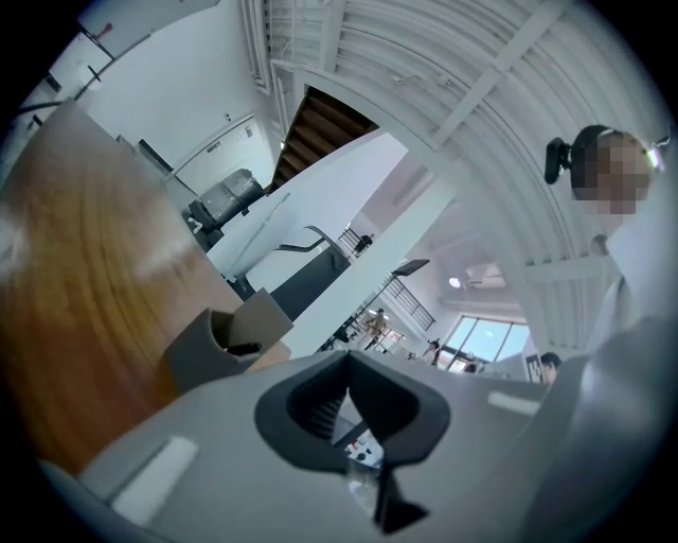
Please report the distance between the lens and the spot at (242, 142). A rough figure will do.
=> Roughly 2.5 meters.
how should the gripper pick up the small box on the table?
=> grip it gently by one of its side walls so the cardboard doesn't get crushed.
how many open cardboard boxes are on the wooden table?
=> there's one open box on the table.
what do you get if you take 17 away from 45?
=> you get 28.
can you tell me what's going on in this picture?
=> it's a tilted fisheye view from a gripper in a bright, white-walled workspace, with a wooden table and an open box on the left, stairs and windows in the back, and a person with a blurred face on the right.
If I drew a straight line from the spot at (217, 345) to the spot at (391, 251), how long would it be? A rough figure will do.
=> Roughly 1.0 meters.
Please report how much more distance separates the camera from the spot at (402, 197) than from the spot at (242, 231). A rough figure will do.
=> Roughly 4.2 meters.
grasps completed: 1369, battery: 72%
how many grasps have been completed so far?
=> 1369 grasps have been completed.
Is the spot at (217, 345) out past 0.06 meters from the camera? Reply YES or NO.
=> YES.
